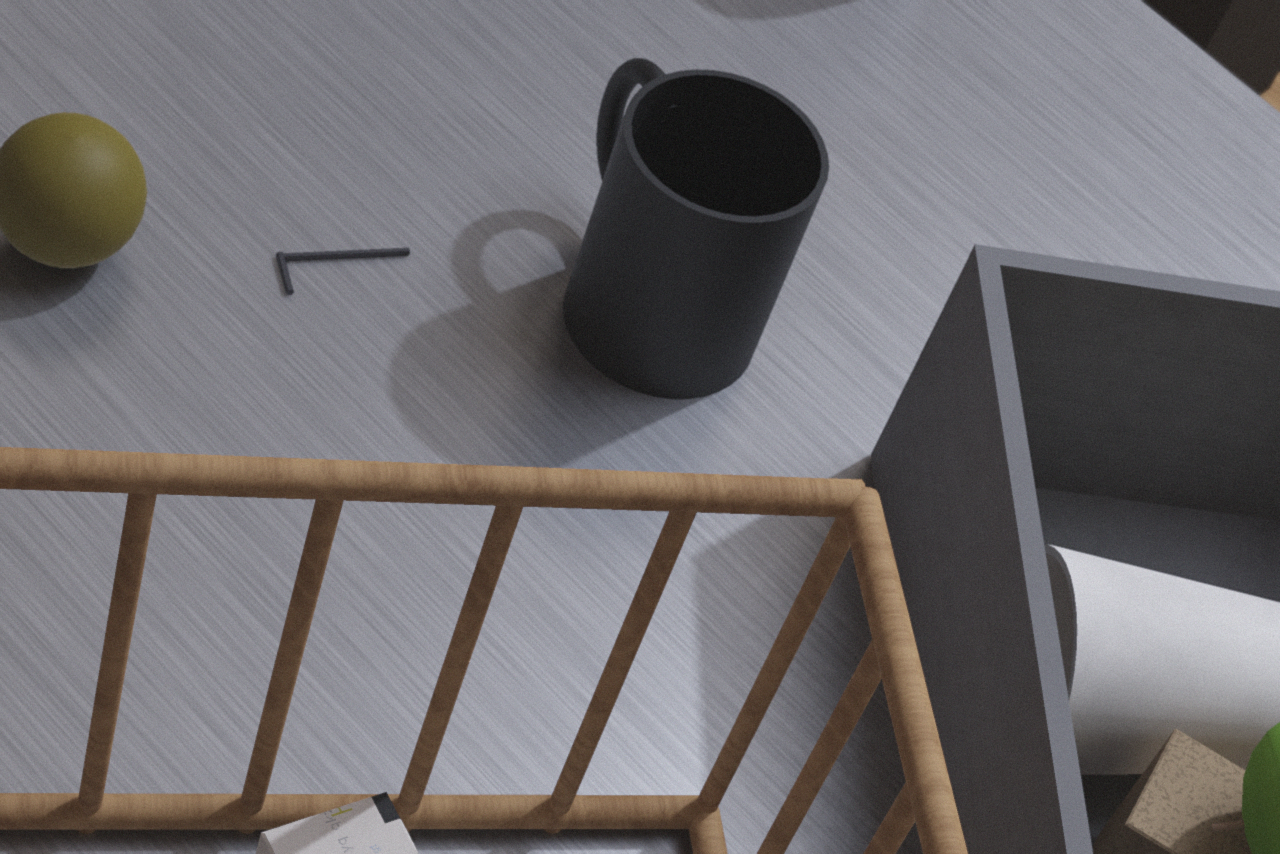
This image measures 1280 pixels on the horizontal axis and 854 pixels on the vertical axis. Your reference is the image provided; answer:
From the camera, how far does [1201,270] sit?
1148mm

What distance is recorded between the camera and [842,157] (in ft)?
3.732

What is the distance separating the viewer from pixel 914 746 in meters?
0.715

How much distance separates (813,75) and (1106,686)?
370 mm

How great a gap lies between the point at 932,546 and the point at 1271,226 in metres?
0.318

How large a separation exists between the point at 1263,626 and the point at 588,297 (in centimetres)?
27.7

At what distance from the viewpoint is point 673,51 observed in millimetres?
1154

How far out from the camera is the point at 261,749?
0.825 m

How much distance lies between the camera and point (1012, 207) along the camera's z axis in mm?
1144

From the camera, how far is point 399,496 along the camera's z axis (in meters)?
0.730

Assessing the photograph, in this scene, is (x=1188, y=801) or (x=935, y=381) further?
(x=935, y=381)

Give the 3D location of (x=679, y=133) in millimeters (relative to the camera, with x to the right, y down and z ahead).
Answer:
(15, -112, 1020)

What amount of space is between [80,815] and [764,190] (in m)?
0.361

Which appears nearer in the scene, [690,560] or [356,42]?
[690,560]

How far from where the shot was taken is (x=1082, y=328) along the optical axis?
3.177 ft

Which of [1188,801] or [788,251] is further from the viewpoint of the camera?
[788,251]

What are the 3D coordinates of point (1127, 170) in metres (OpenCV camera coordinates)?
(0.214, -0.113, 1.178)
